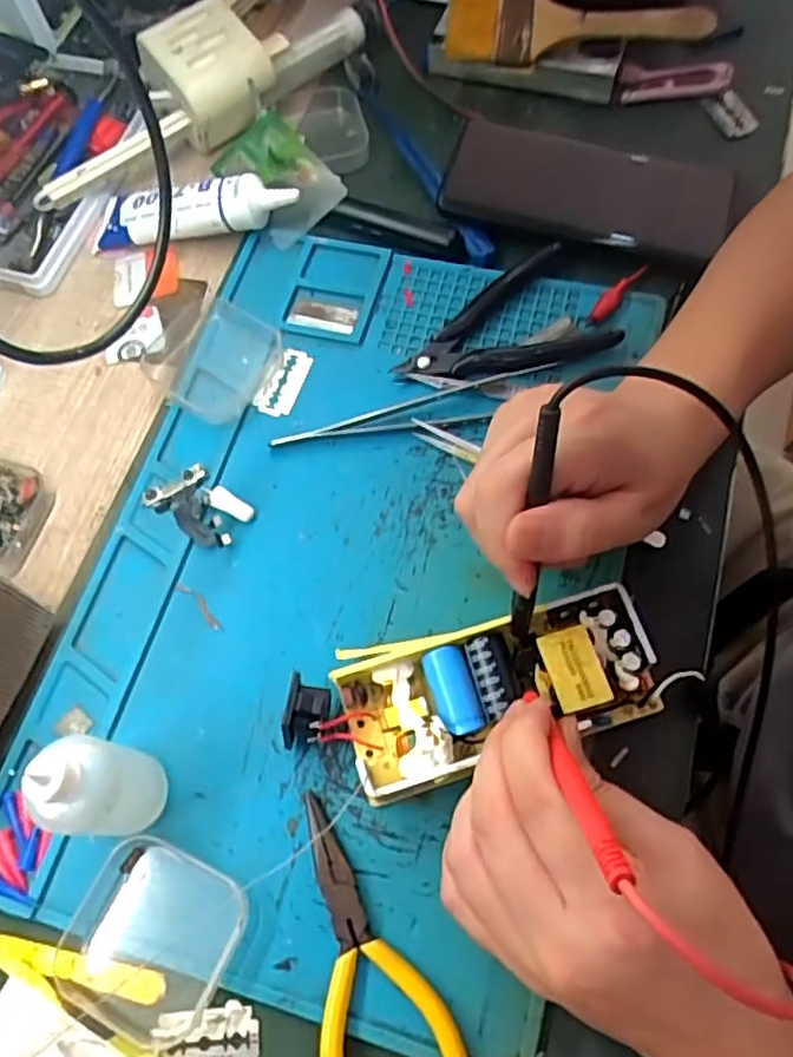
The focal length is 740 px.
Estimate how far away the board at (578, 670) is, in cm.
31.9
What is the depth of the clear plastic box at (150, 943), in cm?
29.6
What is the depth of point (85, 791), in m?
0.270
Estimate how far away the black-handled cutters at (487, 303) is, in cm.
40.3
